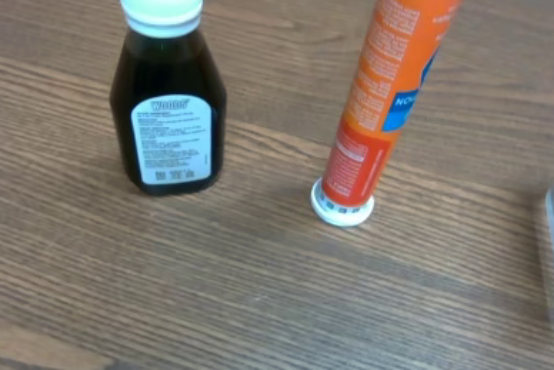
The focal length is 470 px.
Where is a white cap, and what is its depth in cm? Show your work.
Pixel: (163, 9)
Opposite edges: (126, 12), (200, 12)
Size in the image = 200 - 126 = 74 px
Physical size: about 2.7 cm
Distance from the camera = focal length * physical size / size in the image = 470 * 2.7 / 74 = 17.1 cm
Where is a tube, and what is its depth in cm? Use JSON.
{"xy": [414, 9], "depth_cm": 15.3}
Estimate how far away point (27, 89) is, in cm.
28.0
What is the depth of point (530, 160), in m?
0.294
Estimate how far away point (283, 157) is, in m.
0.271
